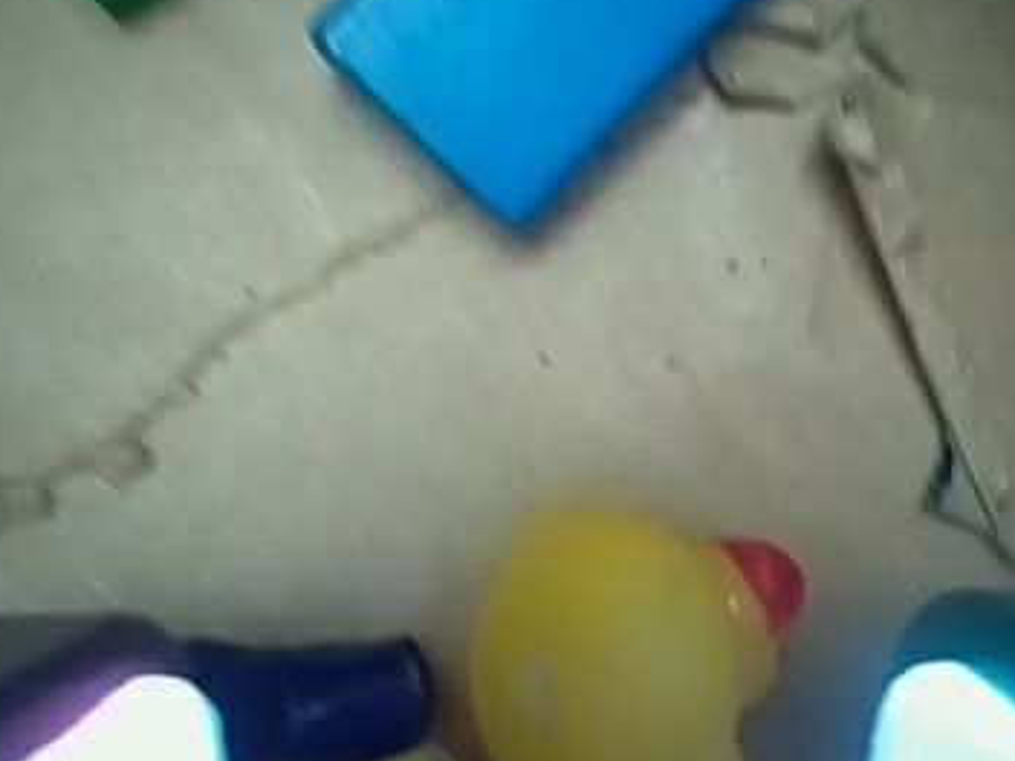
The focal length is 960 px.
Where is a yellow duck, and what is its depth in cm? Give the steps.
Location: (626, 638)
Edges: (475, 629), (744, 707)
Span in the image = √((744 - 475)² + (707 - 629)²) = 280 px
Physical span ≈ 2.7 cm
Depth = focal length × physical span / span in the image = 960 × 2.7 / 280 = 9.3 cm
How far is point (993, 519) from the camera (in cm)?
10.5
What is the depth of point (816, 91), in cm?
11.0
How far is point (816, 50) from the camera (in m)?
0.110
